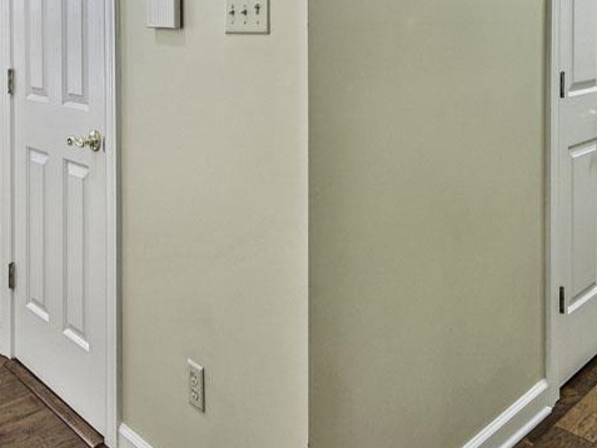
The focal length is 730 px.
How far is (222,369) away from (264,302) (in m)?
0.25

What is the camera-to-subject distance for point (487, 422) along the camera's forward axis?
2.16 meters

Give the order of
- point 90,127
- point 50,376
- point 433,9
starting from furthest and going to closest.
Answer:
point 50,376 → point 90,127 → point 433,9

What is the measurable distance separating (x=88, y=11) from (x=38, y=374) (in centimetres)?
133

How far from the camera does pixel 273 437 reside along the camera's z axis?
1.68m

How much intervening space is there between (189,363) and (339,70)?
2.83ft

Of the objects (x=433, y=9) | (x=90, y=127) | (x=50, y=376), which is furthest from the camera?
(x=50, y=376)

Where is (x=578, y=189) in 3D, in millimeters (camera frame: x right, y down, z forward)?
(980, -122, 2513)

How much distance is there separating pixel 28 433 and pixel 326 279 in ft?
4.36

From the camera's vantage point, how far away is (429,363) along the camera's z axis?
6.26ft

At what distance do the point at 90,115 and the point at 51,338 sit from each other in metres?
0.84

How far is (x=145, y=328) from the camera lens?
2059 millimetres

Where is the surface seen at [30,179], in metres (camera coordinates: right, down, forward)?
(-0.95, -0.16, 2.60)

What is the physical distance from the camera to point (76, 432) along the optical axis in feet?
7.80

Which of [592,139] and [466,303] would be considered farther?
[592,139]

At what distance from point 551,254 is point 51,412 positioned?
1.72 m

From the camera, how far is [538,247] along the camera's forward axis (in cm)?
231

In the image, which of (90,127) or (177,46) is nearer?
(177,46)

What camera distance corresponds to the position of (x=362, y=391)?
5.62 ft

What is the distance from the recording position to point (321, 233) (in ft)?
5.06

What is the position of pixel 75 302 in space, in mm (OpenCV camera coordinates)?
(-715, 247, 2394)

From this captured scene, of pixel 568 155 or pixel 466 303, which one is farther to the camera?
pixel 568 155

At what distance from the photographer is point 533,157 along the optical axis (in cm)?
224
